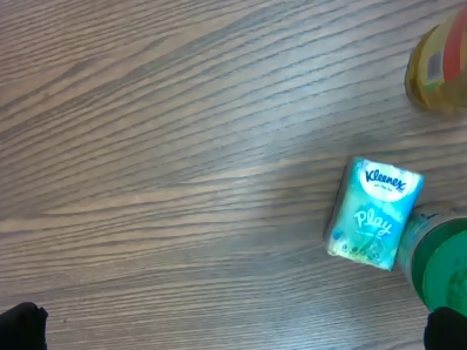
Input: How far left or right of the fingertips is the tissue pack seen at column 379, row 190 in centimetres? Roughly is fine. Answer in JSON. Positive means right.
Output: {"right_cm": 9}
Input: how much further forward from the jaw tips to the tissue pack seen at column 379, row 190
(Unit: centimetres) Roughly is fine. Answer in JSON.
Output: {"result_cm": 17}
